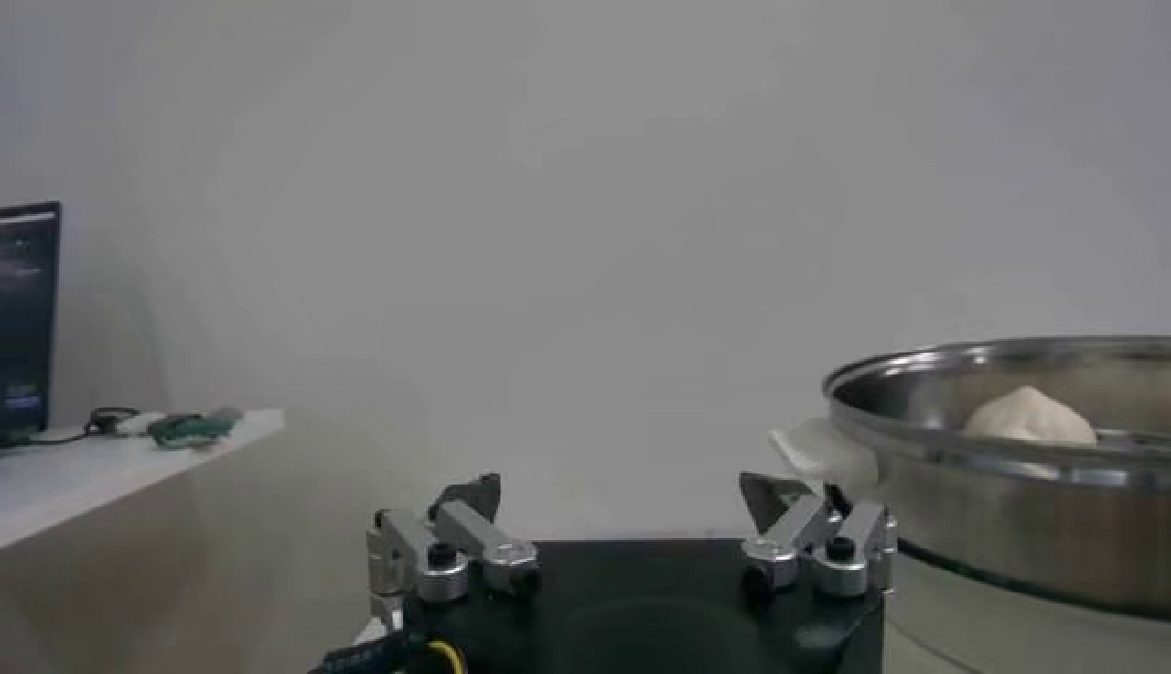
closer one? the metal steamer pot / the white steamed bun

the metal steamer pot

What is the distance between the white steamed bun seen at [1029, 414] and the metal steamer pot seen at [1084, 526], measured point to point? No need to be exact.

17cm

